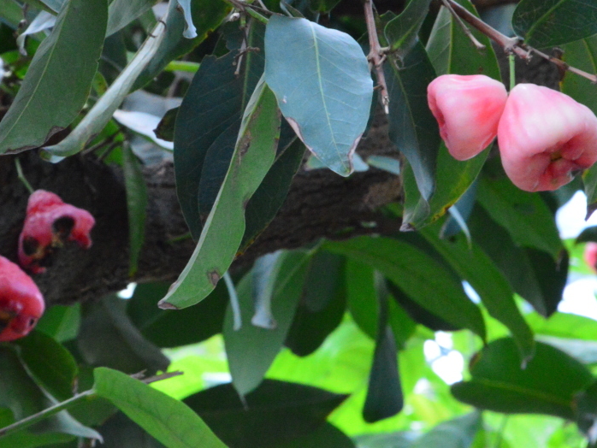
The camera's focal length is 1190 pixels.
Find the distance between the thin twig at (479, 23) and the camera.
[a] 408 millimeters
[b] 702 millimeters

[b]

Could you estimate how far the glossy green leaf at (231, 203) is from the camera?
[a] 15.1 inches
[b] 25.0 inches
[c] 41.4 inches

[b]

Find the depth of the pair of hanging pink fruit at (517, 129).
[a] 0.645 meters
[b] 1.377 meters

[a]

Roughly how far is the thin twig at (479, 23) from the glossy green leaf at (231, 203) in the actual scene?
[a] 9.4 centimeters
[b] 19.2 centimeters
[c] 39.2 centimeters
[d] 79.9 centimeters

[b]

